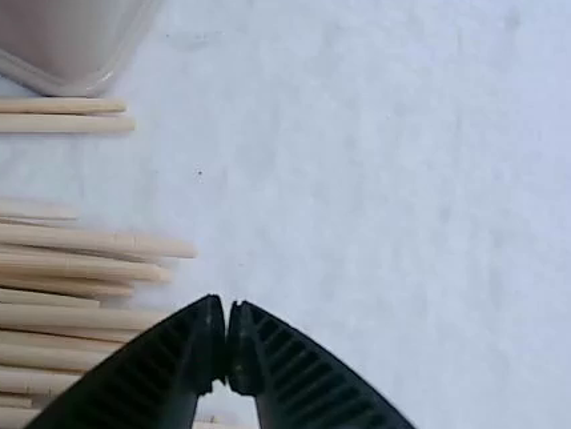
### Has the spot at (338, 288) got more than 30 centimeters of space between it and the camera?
no

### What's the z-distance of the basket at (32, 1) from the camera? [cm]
16.3 centimeters

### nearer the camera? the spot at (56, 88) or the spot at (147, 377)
the spot at (147, 377)

